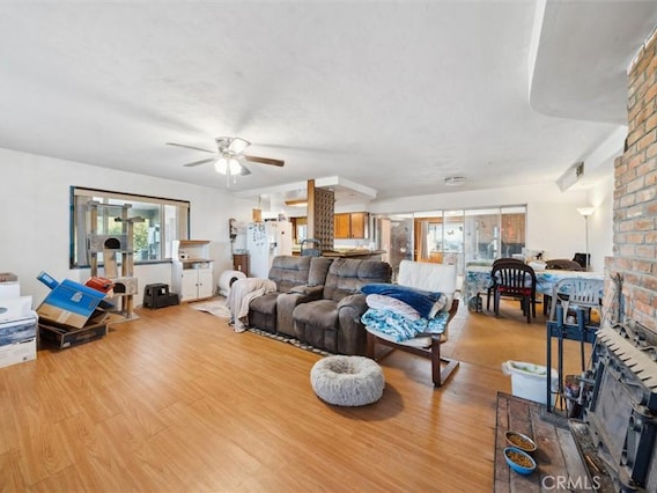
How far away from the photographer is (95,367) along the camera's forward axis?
2496mm

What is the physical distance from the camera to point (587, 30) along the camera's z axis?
1363mm

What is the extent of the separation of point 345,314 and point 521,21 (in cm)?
249

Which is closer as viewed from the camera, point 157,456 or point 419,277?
point 157,456

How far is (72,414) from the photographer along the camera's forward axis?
1819 millimetres

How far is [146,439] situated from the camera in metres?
1.63

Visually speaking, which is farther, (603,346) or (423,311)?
(423,311)

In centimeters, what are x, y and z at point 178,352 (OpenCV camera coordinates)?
(-168, 118, 289)

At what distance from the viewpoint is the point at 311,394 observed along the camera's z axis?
7.14 ft

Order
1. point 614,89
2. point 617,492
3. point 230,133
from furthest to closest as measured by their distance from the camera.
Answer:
point 230,133 > point 614,89 > point 617,492

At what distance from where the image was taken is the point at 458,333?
375cm

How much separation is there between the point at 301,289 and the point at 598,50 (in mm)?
3196

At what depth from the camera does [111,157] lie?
3.79 m

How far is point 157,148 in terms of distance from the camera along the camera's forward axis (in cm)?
341

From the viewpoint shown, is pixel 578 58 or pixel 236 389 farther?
pixel 236 389

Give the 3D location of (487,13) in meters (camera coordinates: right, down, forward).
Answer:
(0.82, -1.21, 1.42)

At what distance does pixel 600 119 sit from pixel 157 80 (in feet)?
11.4

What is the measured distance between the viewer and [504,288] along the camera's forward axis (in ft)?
14.4

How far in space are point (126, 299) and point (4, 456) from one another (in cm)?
310

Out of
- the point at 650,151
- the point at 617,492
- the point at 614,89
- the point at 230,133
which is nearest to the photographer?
the point at 617,492

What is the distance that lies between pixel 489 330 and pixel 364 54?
387cm

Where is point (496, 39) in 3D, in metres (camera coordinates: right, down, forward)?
(0.98, -1.21, 1.61)

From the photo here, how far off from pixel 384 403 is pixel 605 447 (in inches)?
47.7
